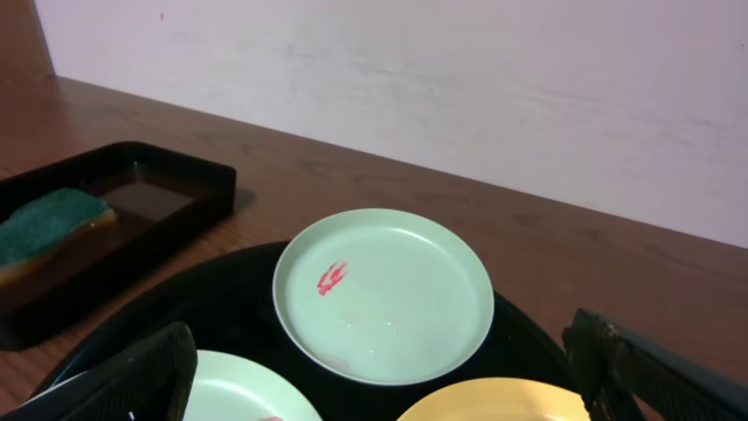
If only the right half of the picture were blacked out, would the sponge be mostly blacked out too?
No
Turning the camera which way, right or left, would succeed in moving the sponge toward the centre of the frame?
Left
